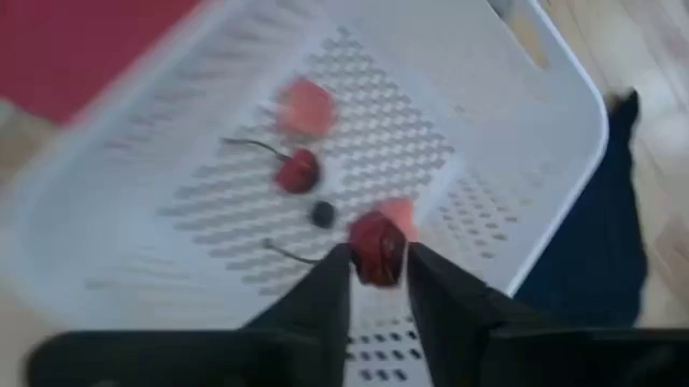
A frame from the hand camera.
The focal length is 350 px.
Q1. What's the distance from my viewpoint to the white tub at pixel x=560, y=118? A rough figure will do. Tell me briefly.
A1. The white tub at pixel x=560, y=118 sits about 18 cm away.

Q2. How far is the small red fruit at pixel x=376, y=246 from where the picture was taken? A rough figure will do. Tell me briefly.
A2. Maybe 11 cm.

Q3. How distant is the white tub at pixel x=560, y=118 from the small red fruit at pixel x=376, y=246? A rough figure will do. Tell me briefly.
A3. The distance is about 14 cm.

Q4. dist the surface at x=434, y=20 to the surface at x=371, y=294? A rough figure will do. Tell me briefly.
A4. It comes to 18 cm.

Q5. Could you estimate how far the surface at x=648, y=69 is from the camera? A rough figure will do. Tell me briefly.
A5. It's roughly 30 cm from the lens.

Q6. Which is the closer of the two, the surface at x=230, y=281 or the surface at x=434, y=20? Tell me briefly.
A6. Should be the surface at x=230, y=281.

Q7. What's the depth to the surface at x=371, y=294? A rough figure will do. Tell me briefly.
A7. I'd estimate 21 cm.

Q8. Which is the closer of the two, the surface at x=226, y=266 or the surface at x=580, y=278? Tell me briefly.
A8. Pretty sure it's the surface at x=226, y=266.

